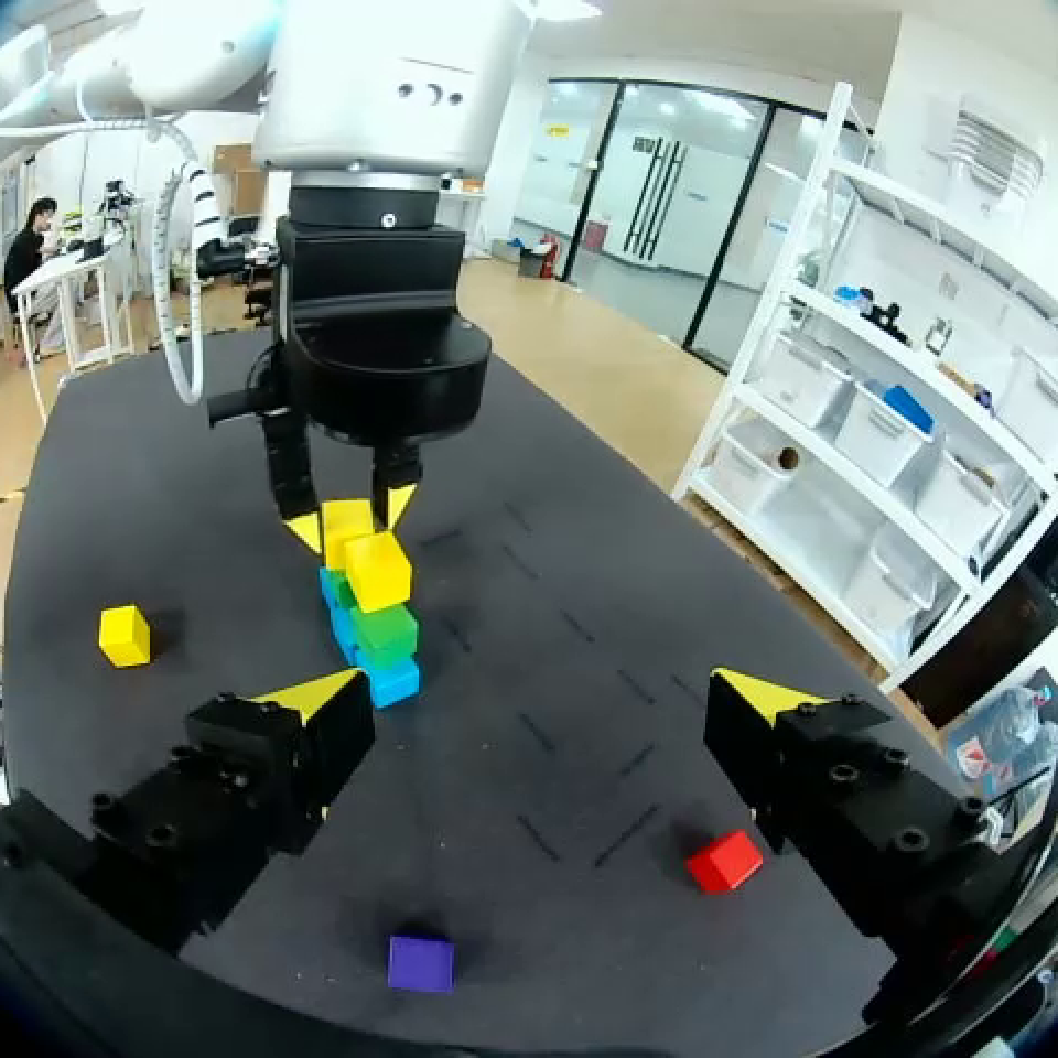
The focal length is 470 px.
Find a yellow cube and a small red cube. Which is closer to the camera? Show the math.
Yellow cube: pixel (378, 567), depth ≈ 23.5 cm
Small red cube: pixel (726, 865), depth ≈ 20.2 cm
Compare the depths: 20.2 < 23.5
Closer: small red cube
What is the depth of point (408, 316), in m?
0.156
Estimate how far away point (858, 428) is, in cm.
118.7
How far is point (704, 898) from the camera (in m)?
0.206
